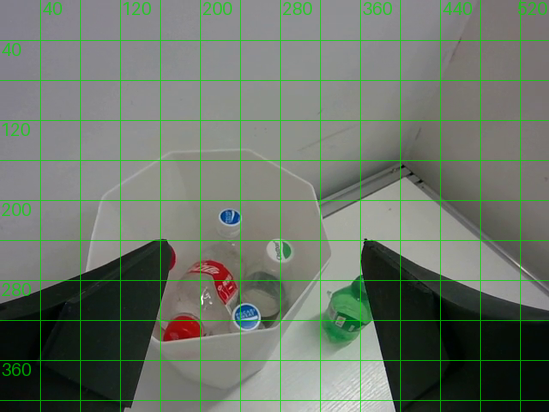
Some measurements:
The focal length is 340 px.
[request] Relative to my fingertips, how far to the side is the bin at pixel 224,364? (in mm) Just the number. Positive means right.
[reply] -46
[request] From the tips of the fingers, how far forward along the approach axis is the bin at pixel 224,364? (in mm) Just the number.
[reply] 12
